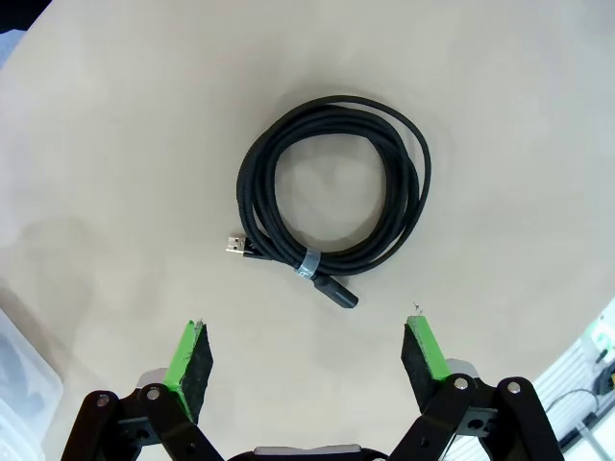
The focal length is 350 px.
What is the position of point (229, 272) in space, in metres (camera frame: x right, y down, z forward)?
(-0.057, 0.026, 0.254)

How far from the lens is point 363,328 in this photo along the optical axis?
27.7 centimetres

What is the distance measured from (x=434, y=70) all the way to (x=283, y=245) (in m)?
0.168

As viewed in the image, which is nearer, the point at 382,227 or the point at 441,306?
the point at 382,227

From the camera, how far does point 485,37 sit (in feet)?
0.716

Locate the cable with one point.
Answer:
(333, 214)

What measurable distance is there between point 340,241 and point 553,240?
21.0 cm

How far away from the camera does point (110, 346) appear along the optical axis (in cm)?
26.4

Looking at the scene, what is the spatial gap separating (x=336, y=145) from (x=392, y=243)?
8.3 cm

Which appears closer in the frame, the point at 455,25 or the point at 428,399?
the point at 428,399

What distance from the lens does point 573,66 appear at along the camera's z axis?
8.95 inches

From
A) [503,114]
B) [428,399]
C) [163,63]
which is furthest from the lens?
[503,114]

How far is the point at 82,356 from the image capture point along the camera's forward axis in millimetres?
266

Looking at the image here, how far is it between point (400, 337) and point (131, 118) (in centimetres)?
27.4

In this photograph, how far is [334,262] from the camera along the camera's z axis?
23.9 centimetres

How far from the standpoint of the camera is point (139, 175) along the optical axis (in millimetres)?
228

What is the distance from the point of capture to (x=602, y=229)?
0.276 metres

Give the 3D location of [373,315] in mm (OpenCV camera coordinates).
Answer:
(54, 64, 274)
